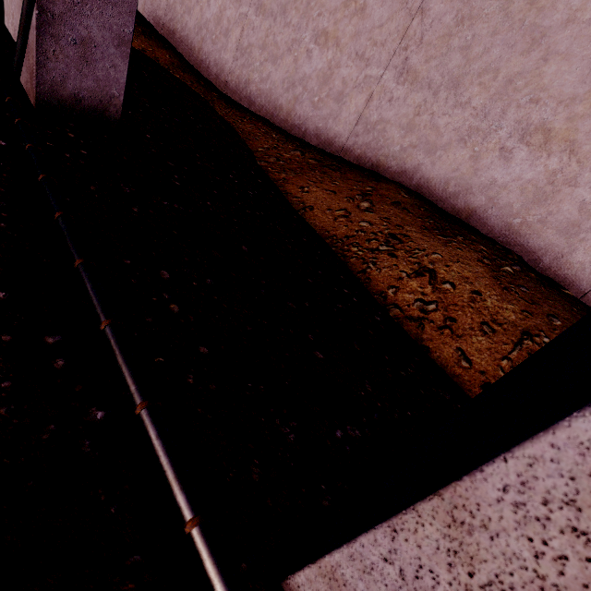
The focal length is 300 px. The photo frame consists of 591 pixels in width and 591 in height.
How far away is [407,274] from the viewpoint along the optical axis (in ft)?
9.12

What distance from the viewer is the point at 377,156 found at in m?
4.80

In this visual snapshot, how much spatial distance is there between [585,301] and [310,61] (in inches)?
225

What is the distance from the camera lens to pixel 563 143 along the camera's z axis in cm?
334

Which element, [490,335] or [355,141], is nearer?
[490,335]

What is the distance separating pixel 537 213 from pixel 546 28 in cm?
205

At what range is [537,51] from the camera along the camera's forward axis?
11.2 ft

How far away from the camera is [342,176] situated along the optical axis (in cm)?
433

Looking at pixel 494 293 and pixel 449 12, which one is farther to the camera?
pixel 449 12

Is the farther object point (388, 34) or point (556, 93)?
point (388, 34)

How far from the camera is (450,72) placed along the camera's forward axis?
13.1 feet

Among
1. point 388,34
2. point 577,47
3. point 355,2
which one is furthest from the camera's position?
point 355,2

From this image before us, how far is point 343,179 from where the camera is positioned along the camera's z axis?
4.23 m

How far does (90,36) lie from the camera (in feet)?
7.39

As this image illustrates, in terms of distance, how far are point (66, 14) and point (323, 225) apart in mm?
2602

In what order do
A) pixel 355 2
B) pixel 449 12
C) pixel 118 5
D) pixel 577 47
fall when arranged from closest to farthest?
pixel 118 5 → pixel 577 47 → pixel 449 12 → pixel 355 2

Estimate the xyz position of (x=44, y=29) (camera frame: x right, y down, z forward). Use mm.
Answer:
(-1776, -1888, 2094)

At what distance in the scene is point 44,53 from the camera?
217 centimetres

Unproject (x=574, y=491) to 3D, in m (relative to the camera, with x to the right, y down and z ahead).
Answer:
(0.37, 0.26, 0.39)

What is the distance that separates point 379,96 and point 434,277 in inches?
139

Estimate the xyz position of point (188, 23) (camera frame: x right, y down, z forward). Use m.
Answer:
(-2.84, -7.24, 7.86)

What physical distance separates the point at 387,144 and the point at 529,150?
74.0 inches

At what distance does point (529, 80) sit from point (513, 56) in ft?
1.22
